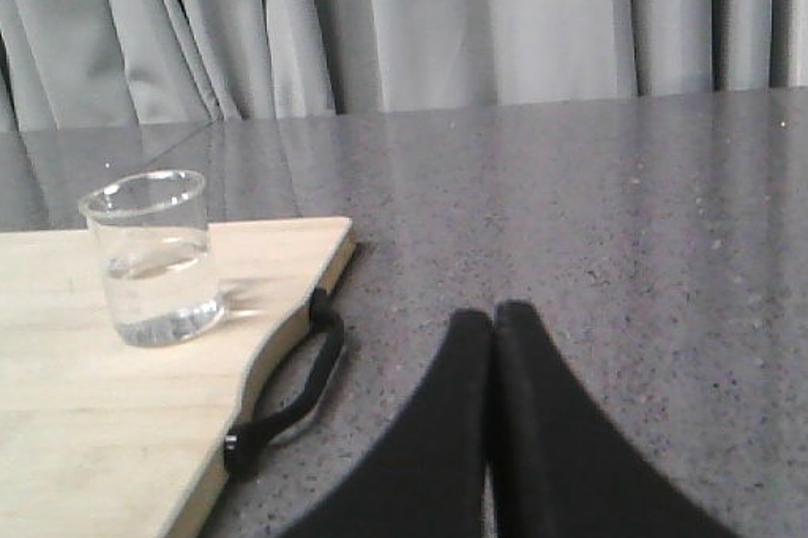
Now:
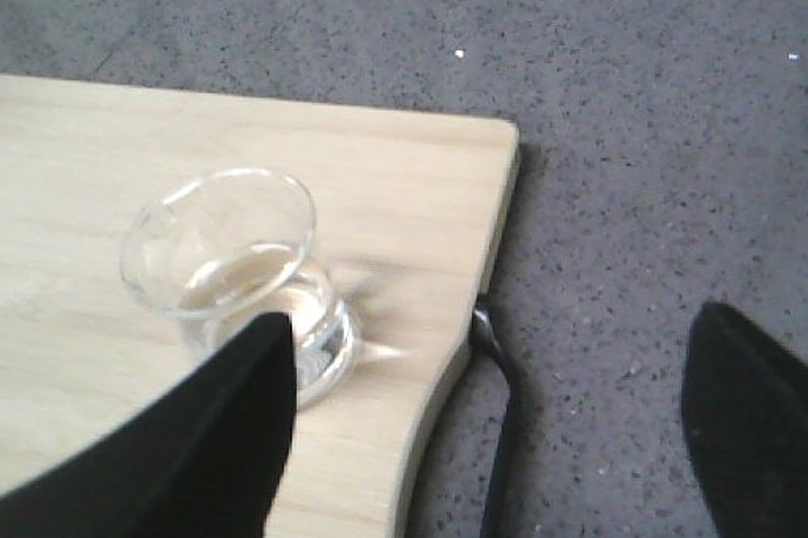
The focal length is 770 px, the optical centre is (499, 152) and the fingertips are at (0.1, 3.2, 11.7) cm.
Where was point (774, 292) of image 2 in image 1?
[522, 283]
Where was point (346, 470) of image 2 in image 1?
[213, 359]
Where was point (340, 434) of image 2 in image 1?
[209, 347]
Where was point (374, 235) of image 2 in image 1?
[244, 270]
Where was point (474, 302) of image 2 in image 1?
[312, 288]
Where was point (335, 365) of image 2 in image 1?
[210, 322]
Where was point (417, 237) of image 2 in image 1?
[275, 267]
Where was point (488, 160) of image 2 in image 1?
[328, 232]
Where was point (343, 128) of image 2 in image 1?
[225, 231]
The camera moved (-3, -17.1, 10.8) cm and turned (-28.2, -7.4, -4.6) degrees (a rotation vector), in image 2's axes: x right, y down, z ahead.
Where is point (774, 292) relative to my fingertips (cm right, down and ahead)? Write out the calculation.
Same point in image 1: (522, 283)
Lens distortion: small
Without the rotation = (522, 283) rotated by (28.2, 7.4, 4.6) degrees = (632, -101)
Parallax in y = -101 − 292 = -393 px
Pixels from centre = -101 − 152 = -253 px
Depth = (focal length × move down − pixels from centre × move ahead) ÷ parallax = (770 × (-17.1) − (-253) × 10.8) ÷ (-393) = (-13167 − (-2732.4)) ÷ (-393) = -10434.6 ÷ (-393) = 26.6 cm
Right of the camera = (x − centre x) × depth ÷ focal length = (774 − 499) × 26.6 ÷ 770 = 9.5 cm
Down from the camera = (y − centre y) × depth ÷ focal length = (292 − 152) × 26.6 ÷ 770 = 4.8 cm
From the fingertips = (right, down, depth) − fingertips = (9.5, 4.8, 26.6) − (0.1, 3.2, 11.7) = (9.4, 1.6, 14.9) cm
Between the fingers? no
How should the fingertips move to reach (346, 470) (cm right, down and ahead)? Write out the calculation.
Same point in image 1: (213, 359)
Lens distortion: small
Without the rotation = (213, 359) rotated by (28.2, 7.4, 4.6) degrees = (324, -48)
Parallax in y = -48 − 470 = -518 px
Pixels from centre = -48 − 152 = -200 px
Depth = (focal length × move down − pixels from centre × move ahead) ÷ parallax = (770 × (-17.1) − (-200) × 10.8) ÷ (-518) = (-13167 − (-2160)) ÷ (-518) = -11007 ÷ (-518) = 21.2 cm
Right of the camera = (x − centre x) × depth ÷ focal length = (346 − 499) × 21.2 ÷ 770 = -4.2 cm
Down from the camera = (y − centre y) × depth ÷ focal length = (470 − 152) × 21.2 ÷ 770 = 8.8 cm
From the fingertips = (right, down, depth) − fingertips = (-4.2, 8.8, 21.2) − (0.1, 3.2, 11.7) = (-4.3, 5.6, 9.5) cm
Between the fingers? no
